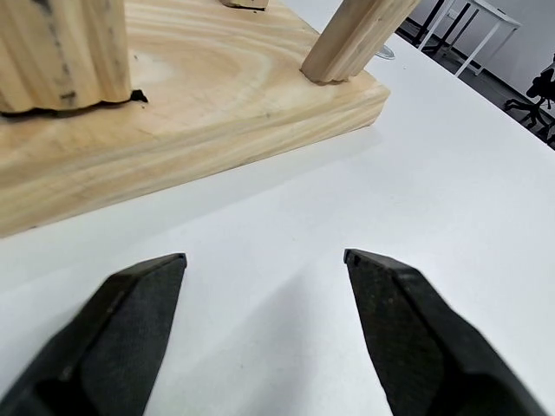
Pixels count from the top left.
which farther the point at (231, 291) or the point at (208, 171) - The point at (208, 171)
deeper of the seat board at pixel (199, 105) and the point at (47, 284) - The seat board at pixel (199, 105)
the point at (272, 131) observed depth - 15.0 centimetres
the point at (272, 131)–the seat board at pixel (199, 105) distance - 4.3 centimetres
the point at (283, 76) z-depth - 16.8 centimetres
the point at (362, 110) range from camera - 19.9 centimetres
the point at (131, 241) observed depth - 10.9 centimetres
